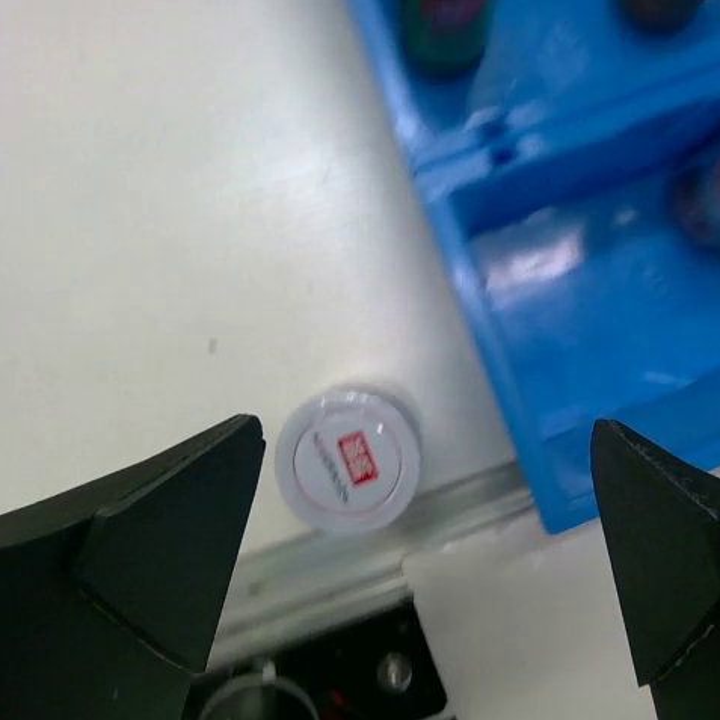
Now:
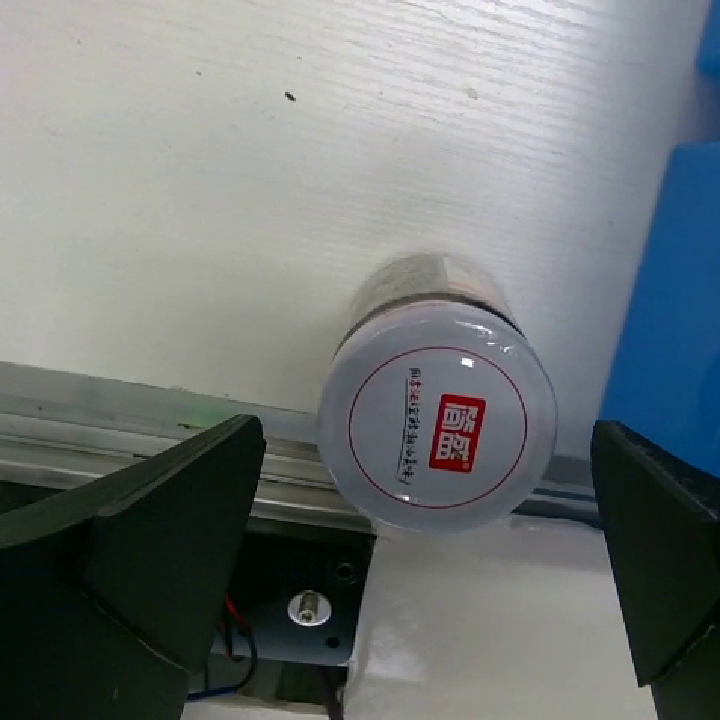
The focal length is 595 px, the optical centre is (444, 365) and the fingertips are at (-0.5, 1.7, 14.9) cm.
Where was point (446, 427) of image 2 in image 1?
[350, 458]
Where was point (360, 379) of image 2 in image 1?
[290, 453]
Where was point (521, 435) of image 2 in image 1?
[394, 442]
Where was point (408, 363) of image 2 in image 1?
[311, 432]
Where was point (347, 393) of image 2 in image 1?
[287, 463]
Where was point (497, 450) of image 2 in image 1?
[386, 457]
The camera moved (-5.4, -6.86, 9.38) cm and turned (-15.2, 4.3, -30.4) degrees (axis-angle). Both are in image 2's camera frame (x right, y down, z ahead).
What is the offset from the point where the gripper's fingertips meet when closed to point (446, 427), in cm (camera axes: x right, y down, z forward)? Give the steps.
Match in image 1: (350, 458)
Lens distortion: small
Corrected for the turn = (350, 458) rotated by (15.2, -4.3, 30.4) degrees = (311, 233)
Disparity in y = 233 − 427 = -194 px
Pixels from centre = 233 − 365 = -132 px
Depth = (focal length × move down − pixels from centre × move ahead) ÷ disparity = (595 × (-6.86) − (-132) × 9.38) ÷ (-194) = (-4081.7 − (-1238.16)) ÷ (-194) = -2843.54 ÷ (-194) = 14.7 cm
Right of the camera = (x − centre x) × depth ÷ focal length = (446 − 444) × 14.7 ÷ 595 = 0.0 cm
Down from the camera = (y − centre y) × depth ÷ focal length = (427 − 365) × 14.7 ÷ 595 = 1.5 cm
Offset = (right, down, depth) − fingertips = (0.0, 1.5, 14.7) − (-0.5, 1.7, 14.9) = (0.5, -0.2, -0.2) cm
Would the fingertips close on that exact spot? yes
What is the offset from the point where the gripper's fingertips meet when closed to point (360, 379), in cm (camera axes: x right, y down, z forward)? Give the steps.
Match in image 1: (290, 453)
Lens distortion: small
Corrected for the turn = (290, 453) rotated by (15.2, -4.3, 30.4) degrees = (258, 196)
Disparity in y = 196 − 379 = -183 px
Pixels from centre = 196 − 365 = -169 px
Depth = (focal length × move down − pixels from centre × move ahead) ÷ disparity = (595 × (-6.86) − (-169) × 9.38) ÷ (-183) = (-4081.7 − (-1585.22)) ÷ (-183) = -2496.48 ÷ (-183) = 13.6 cm
Right of the camera = (x − centre x) × depth ÷ focal length = (360 − 444) × 13.6 ÷ 595 = -1.9 cm
Down from the camera = (y − centre y) × depth ÷ focal length = (379 − 365) × 13.6 ÷ 595 = 0.3 cm
Offset = (right, down, depth) − fingertips = (-1.9, 0.3, 13.6) − (-0.5, 1.7, 14.9) = (-1.4, -1.4, -1.3) cm
Would the fingertips close on that exact spot? no
